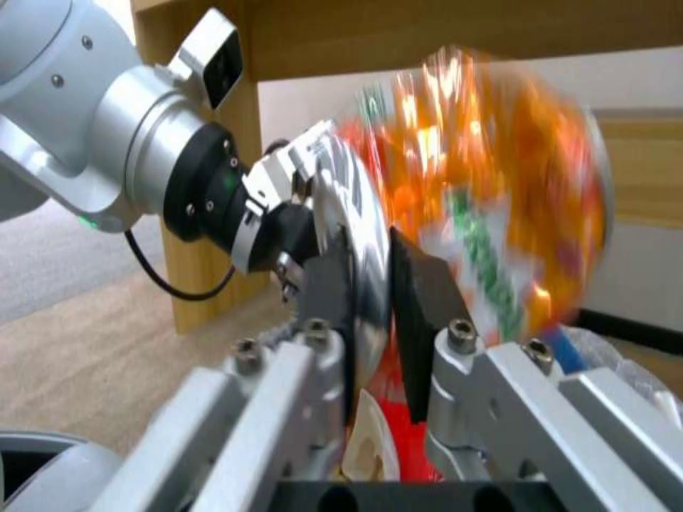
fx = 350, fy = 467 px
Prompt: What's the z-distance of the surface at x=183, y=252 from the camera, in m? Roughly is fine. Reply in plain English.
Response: Roughly 1.01 m.

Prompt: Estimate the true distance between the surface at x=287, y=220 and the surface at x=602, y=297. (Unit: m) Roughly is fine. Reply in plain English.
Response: Around 1.08 m, point to point.

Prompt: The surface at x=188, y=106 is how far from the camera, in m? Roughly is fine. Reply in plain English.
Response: Around 0.25 m.

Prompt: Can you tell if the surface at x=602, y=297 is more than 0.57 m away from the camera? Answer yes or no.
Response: yes

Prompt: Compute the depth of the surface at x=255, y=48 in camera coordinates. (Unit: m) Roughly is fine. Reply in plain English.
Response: Close to 1.10 m.

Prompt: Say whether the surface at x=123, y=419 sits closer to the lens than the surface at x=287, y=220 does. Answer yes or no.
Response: no

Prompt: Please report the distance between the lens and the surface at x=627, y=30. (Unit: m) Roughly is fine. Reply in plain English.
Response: Maybe 0.63 m.

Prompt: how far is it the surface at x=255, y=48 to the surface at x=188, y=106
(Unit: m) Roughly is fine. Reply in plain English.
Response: 0.96 m or so.

